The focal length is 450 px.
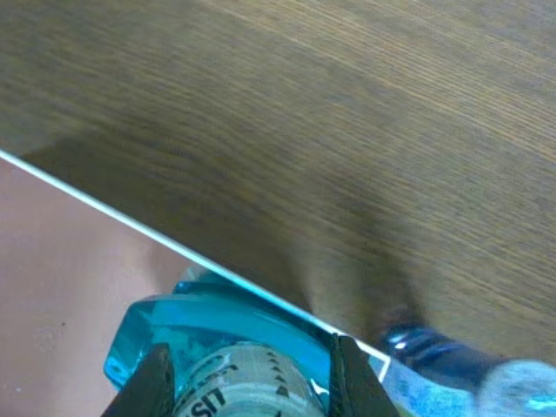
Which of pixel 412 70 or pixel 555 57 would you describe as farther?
pixel 555 57

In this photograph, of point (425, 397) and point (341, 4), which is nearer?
point (425, 397)

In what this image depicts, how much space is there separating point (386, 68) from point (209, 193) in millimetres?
132

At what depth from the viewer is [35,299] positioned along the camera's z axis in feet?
0.729

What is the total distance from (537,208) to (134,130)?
0.247m

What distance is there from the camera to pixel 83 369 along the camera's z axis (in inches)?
8.85

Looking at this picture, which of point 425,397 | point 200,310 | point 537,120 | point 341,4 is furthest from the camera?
point 537,120

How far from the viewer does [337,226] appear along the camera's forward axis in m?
0.263

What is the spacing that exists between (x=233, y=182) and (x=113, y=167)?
0.067 m

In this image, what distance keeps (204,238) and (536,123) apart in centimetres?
21.9

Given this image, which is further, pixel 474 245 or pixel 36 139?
pixel 474 245

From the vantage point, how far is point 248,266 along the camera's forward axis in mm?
250

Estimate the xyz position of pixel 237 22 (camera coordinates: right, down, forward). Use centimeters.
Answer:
(-2.4, -10.9, 26.1)

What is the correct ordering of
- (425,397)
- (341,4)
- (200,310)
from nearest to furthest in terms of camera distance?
(200,310) < (425,397) < (341,4)

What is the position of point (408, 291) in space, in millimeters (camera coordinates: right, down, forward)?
(74, 48, 269)

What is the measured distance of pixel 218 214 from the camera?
0.249 metres

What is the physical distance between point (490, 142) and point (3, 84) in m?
0.288

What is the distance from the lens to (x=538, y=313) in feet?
0.935

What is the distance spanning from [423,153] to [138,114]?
0.555 feet

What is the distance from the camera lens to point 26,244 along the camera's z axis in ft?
0.733

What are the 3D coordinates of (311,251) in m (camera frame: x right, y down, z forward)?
(0.018, 0.024, 0.258)

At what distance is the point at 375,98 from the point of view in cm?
27.5

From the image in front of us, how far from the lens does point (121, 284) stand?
0.232 metres
